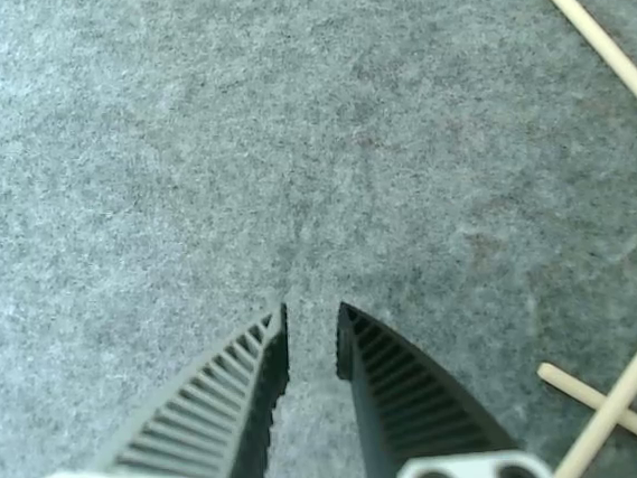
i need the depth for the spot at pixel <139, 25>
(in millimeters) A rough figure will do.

roughly 219mm

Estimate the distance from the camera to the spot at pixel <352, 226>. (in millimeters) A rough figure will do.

roughly 183mm

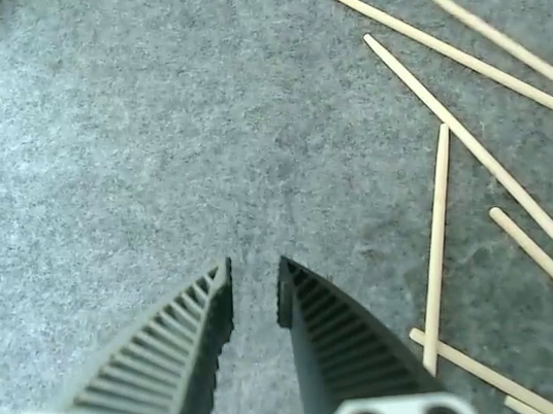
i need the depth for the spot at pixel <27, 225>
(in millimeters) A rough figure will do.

roughly 270mm

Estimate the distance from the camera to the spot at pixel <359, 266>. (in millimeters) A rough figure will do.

roughly 234mm

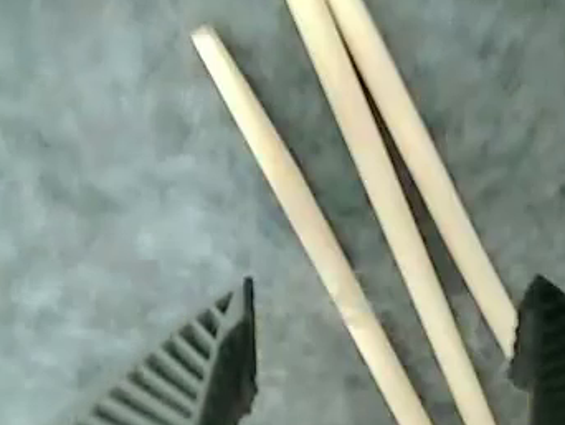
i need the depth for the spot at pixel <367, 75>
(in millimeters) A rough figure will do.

roughly 124mm

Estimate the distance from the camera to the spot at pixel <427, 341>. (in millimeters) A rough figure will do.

roughly 142mm

